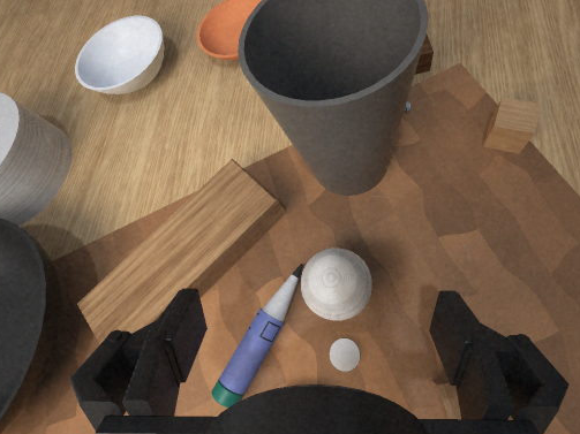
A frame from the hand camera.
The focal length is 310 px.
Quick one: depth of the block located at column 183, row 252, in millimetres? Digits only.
215
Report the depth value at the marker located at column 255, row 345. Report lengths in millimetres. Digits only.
188
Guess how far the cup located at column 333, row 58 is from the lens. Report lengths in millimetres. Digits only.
189
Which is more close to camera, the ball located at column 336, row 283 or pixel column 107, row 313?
ball located at column 336, row 283
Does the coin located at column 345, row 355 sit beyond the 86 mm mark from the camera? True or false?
True.
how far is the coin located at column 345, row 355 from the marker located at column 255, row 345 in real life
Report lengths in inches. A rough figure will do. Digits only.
2
